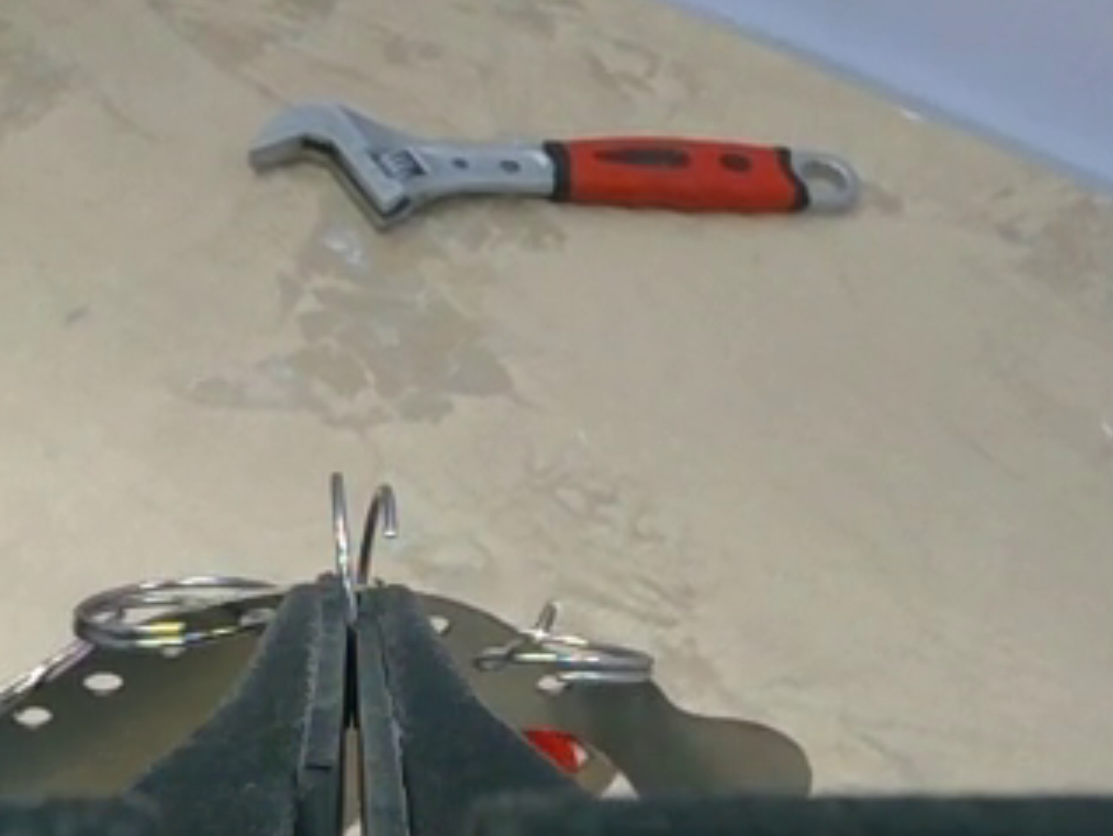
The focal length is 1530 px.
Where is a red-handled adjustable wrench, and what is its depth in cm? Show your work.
Pixel: (670, 173)
Opposite edges: (249, 155), (838, 210)
Size in the image = √((838 − 249)² + (210 − 155)²) = 592 px
Real size ≈ 24.9 cm
Depth = focal length × real size ÷ size in the image = 1530 × 24.9 ÷ 592 = 64.4 cm
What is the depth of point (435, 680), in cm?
11.0
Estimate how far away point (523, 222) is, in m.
0.61
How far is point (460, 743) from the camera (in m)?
0.10
